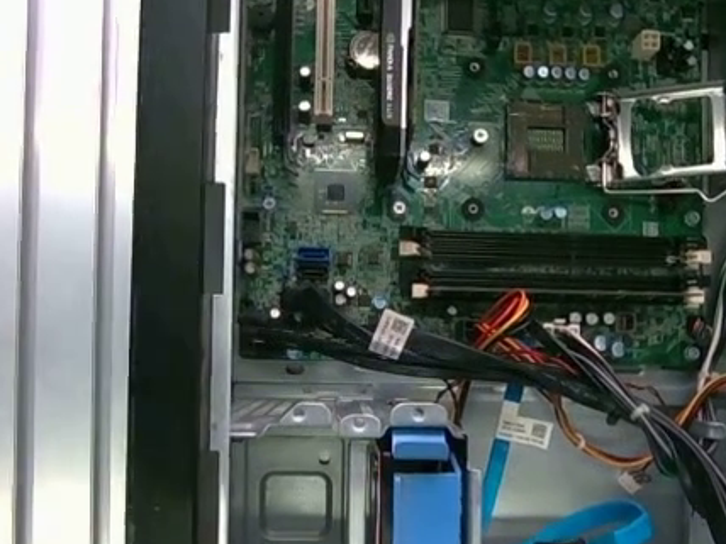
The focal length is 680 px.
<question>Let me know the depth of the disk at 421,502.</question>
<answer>7.9 in</answer>
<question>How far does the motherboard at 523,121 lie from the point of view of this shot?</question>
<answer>14.1 in</answer>
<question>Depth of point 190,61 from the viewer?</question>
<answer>7.7 in</answer>
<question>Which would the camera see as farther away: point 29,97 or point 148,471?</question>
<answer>point 29,97</answer>
